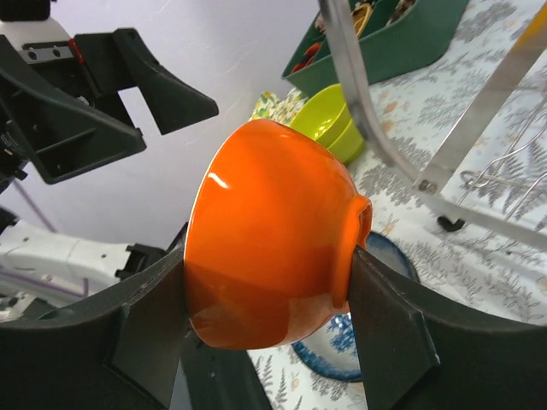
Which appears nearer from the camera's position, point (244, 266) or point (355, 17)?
point (244, 266)

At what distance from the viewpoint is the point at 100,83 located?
29.6 cm

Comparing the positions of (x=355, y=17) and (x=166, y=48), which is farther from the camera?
(x=166, y=48)

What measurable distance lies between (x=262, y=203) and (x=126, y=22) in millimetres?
768

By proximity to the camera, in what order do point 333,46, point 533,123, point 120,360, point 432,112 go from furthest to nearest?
point 432,112 > point 533,123 > point 333,46 > point 120,360

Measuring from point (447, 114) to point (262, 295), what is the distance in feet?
1.18

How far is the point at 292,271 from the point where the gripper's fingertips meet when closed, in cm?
2.9

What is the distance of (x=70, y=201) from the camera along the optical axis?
766 millimetres

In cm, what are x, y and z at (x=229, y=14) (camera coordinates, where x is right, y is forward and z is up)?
(-10.3, 77.0, 45.1)

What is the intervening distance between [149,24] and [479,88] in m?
0.67

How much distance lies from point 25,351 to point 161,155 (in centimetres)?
81.1

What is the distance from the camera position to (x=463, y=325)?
0.06m

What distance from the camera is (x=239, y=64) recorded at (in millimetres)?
811

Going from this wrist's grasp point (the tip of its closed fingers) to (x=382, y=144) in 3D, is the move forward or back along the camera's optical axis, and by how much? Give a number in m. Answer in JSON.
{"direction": "forward", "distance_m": 0.094}

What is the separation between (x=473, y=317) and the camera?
0.233 feet

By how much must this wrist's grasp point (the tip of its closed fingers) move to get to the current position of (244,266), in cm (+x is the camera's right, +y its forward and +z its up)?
(-0.9, -3.1, -0.1)

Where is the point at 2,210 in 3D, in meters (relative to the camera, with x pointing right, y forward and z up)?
(-0.435, 0.531, -0.003)

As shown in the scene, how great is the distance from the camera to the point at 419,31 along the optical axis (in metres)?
0.41

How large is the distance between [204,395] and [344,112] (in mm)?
417

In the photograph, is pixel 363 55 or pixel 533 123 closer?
pixel 533 123

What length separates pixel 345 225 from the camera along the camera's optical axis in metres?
0.14

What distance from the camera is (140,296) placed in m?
0.09

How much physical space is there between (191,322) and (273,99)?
74.5cm

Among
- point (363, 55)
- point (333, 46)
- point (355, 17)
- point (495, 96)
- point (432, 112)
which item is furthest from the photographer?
point (355, 17)

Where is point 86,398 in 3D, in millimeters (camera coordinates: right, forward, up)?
(-36, 64, -37)

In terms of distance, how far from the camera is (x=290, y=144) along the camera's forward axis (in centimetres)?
13.8

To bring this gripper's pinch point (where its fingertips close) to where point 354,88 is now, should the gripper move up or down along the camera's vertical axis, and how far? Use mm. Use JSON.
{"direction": "up", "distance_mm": 99}
